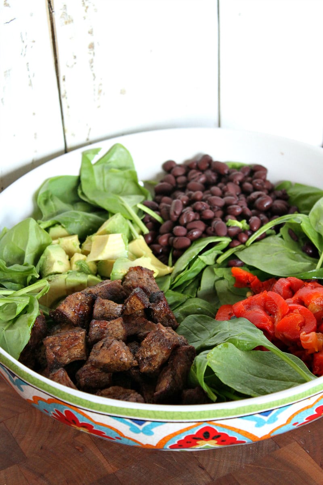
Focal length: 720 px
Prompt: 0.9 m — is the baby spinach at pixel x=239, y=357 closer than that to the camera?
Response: Yes.

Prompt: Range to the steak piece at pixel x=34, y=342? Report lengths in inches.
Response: 17.2 in.

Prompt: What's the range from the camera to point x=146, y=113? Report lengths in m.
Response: 0.619 m.

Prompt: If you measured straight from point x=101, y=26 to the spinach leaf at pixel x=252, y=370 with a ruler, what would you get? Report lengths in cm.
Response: 29.5 cm.

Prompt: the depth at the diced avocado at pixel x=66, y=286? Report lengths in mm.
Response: 485 mm.

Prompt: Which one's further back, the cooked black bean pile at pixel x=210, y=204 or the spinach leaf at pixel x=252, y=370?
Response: The cooked black bean pile.

